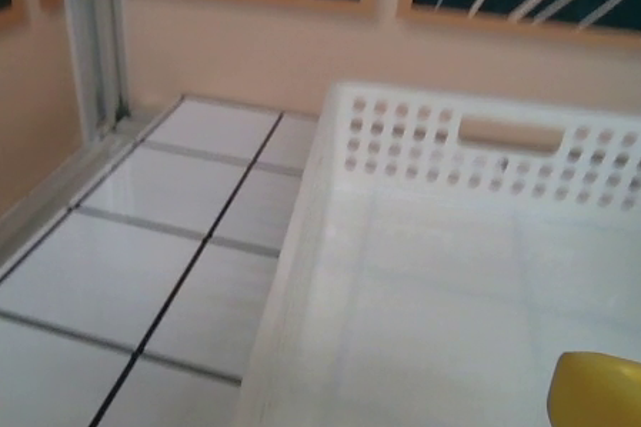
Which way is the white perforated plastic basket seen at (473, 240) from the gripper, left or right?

Right

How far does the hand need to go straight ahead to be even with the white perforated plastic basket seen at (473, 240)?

0.249 meters

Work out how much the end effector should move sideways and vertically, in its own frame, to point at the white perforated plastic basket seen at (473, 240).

0.138 meters to the right, 0.135 meters down

